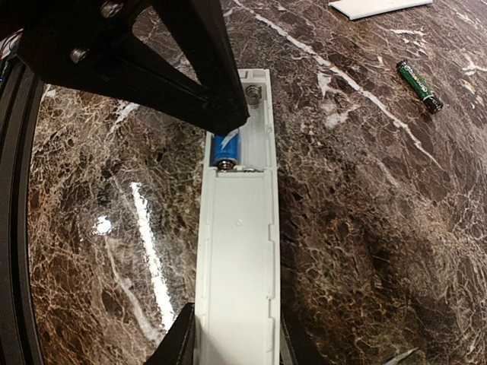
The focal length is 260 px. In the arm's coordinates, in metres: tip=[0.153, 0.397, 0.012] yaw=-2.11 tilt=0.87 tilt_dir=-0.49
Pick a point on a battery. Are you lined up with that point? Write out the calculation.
Battery: at (408, 72)
Where the gripper would land if it went straight down: (237, 315)
Offset right in the picture ≈ 0.115 m
Offset up in the picture ≈ 0.132 m
Picture right, in the arm's axes = (cos(yaw), sin(yaw)) = (cos(-2.11), sin(-2.11)) = (-0.513, -0.858)
Picture up, in the arm's axes = (-sin(yaw), cos(yaw)) = (0.858, -0.513)
Move = offset right * picture right + offset up * picture up = 0.115 * (-0.513, -0.858) + 0.132 * (0.858, -0.513) = (0.054, -0.166) m
Target = tip + move = (0.153, 0.397) + (0.054, -0.166) = (0.207, 0.231) m
Distance to move = sqrt(0.054^2 + (-0.166)^2) = 0.175 m
Lined up (within 0.02 m)? 0.175 >= 0.02, so no
